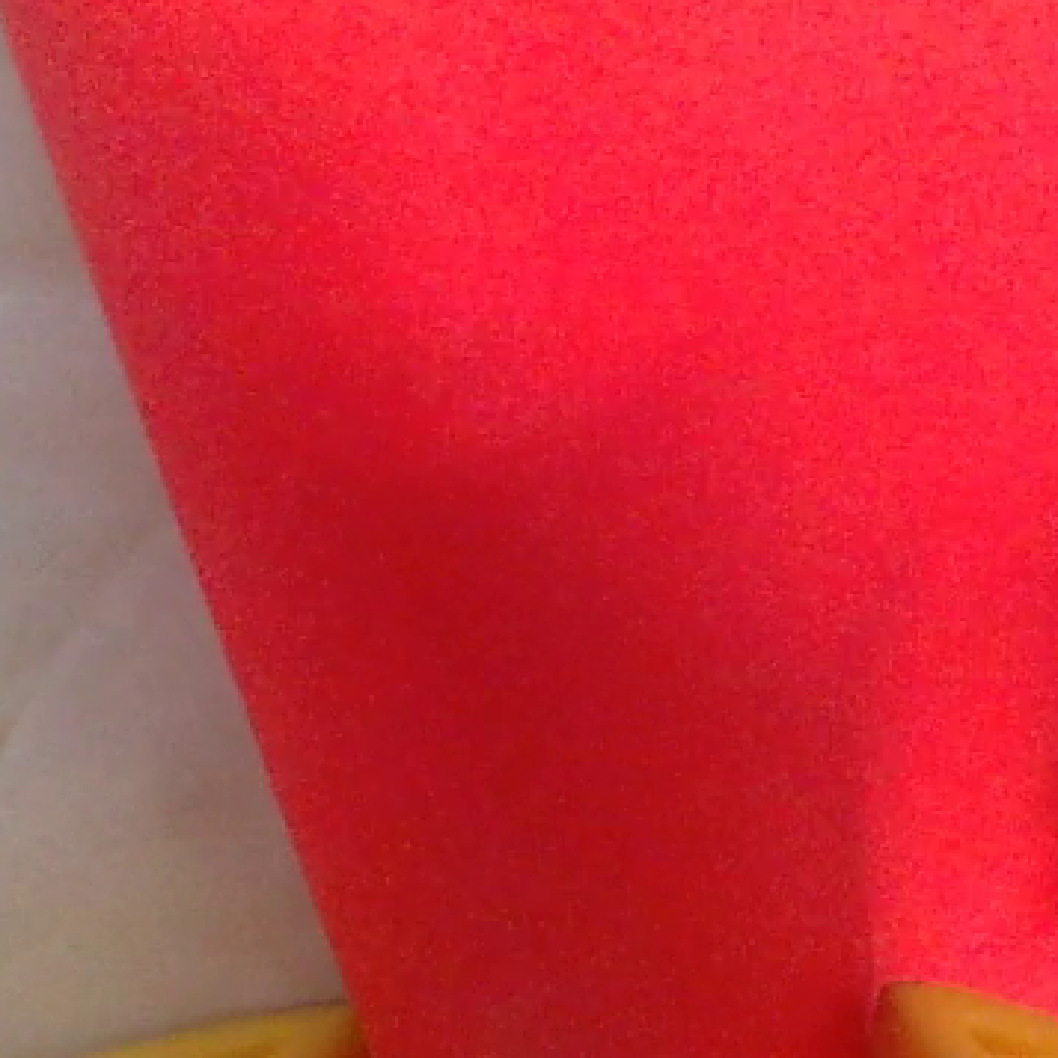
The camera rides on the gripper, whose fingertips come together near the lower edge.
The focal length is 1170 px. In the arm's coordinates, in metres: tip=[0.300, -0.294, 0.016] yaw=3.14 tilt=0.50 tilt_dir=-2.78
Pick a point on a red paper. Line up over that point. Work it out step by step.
Red paper: at (649, 295)
Where the gripper would land: (617, 1037)
Offset right in the image ≈ 0.002 m
Offset up in the image ≈ 0.058 m
Image right, in the arm's axes = (cos(yaw), sin(yaw)) = (cos(3.14), sin(3.14)) = (-1.000, 0.002)
Image up, in the arm's axes = (-sin(yaw), cos(yaw)) = (-0.002, -1.000)
Move = offset right * image right + offset up * image up = 0.002 * (-1.000, 0.002) + 0.058 * (-0.002, -1.000) = (-0.002, -0.058) m
New position = tip + move = (0.300, -0.294) + (-0.002, -0.058) = (0.298, -0.352) m
Length of the move = sqrt((-0.002)^2 + (-0.058)^2) = 0.058 m
Lined up to begin with (within 0.02 m)? 0.058 >= 0.02, so no
